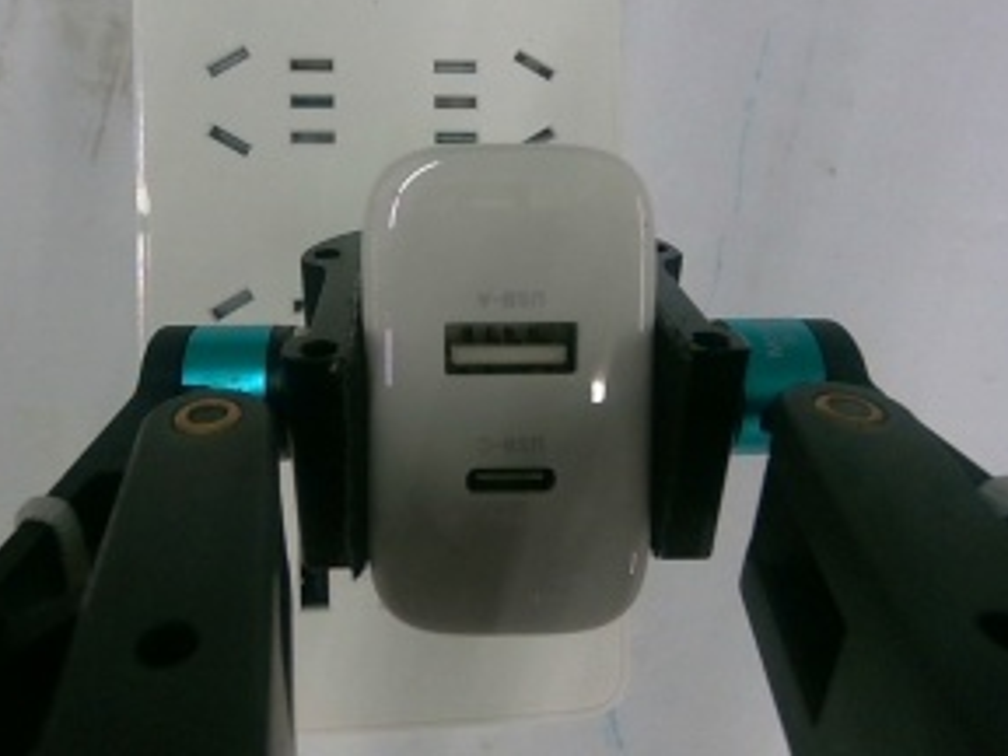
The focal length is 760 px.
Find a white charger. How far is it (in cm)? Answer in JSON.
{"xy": [509, 239], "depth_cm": 8.8}
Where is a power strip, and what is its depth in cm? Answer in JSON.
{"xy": [355, 40], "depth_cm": 13.3}
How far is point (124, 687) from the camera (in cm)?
4.7
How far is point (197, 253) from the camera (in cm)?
13.1
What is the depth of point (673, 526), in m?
0.091
